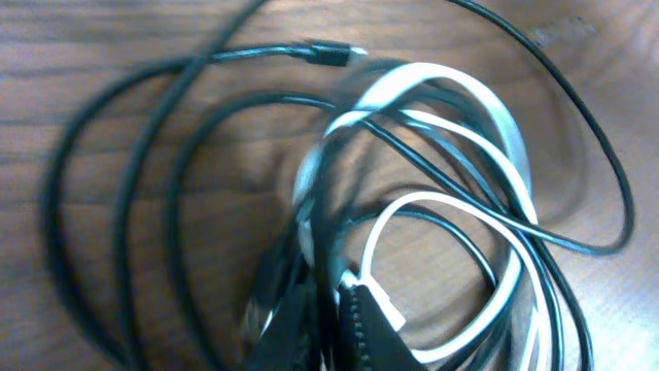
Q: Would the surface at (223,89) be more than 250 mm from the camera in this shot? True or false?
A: false
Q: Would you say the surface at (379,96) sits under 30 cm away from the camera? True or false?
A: true
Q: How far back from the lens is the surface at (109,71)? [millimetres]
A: ~116 mm
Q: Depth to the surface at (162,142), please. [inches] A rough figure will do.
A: ~5 in
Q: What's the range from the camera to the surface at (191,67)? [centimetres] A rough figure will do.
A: ~13 cm
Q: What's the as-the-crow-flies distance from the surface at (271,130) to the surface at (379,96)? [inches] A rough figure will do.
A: ~2 in
